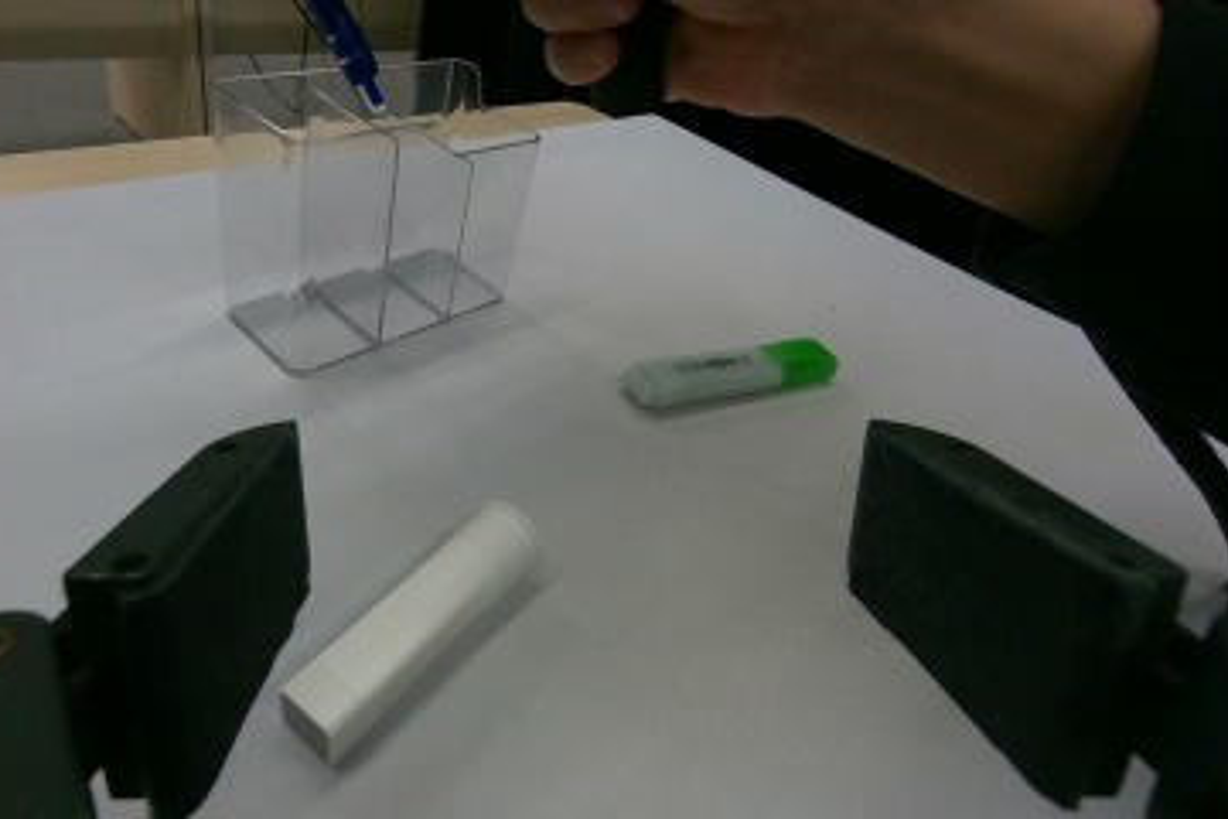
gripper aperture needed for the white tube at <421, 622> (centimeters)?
About 2.3 cm across.
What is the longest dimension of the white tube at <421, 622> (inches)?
My estimate is 3.5 in.
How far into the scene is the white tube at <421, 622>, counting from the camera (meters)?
It's roughly 0.207 m from the lens.
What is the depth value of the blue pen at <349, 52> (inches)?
9.8 in, roughly.
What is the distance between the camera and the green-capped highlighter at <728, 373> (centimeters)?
Maybe 34.9 cm.
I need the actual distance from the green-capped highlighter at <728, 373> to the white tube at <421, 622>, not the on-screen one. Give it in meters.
Somewhere around 0.204 m.
